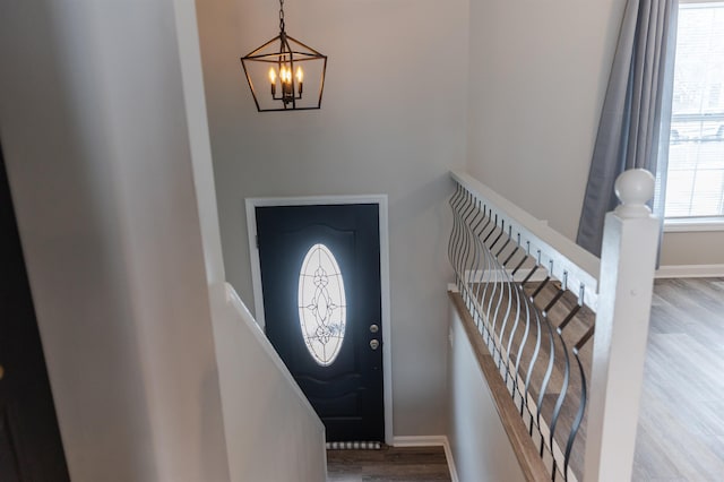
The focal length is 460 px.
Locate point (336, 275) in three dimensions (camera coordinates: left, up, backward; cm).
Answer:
(20, -28, -371)

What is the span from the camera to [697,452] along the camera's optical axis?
70.8 inches

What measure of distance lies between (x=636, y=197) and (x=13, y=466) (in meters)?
1.23

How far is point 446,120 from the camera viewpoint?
3355 mm

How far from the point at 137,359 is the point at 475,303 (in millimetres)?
2319

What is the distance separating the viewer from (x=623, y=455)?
1141 millimetres

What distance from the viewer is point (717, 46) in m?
3.69

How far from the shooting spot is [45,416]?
2.58 feet

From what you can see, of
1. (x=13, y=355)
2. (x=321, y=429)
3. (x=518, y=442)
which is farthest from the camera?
(x=321, y=429)

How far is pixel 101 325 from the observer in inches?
31.4

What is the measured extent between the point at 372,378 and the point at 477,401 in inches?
58.2

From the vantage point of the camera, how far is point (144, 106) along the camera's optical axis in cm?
75

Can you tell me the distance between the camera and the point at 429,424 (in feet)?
13.0

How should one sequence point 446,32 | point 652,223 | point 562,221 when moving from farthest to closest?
point 562,221, point 446,32, point 652,223

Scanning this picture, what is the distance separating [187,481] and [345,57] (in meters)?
2.96

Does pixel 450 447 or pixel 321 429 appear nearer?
pixel 321 429

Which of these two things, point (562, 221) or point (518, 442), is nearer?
point (518, 442)

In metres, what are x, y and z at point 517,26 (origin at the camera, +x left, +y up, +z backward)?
(-1.18, 1.62, -3.50)

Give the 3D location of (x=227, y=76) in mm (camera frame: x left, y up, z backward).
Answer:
(972, 1194, -3348)

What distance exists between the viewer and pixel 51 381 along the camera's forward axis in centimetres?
80

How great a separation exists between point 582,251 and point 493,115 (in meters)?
2.59

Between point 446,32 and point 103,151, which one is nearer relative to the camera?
point 103,151

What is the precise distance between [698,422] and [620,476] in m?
1.15
